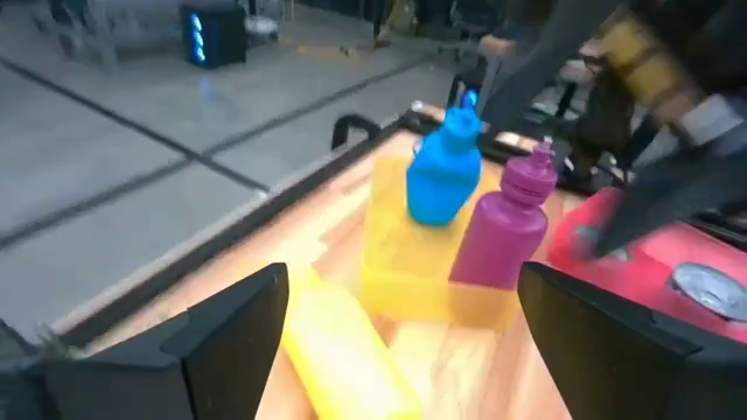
<question>From the camera's perspective, if the gripper moves sideways to knock the purple bottle at column 507, row 229 aside, is the gripper side farthest from the purple bottle at column 507, row 229 its right or left?</question>
<answer>left</answer>
<question>Is the purple bottle at column 507, row 229 closer to the image's right edge than to its left edge?</question>
<answer>yes</answer>
<question>If someone wants the gripper to touch the blue bottle at column 445, row 167, which way, right or left, should they move it in the camera's view?</question>
<answer>right</answer>
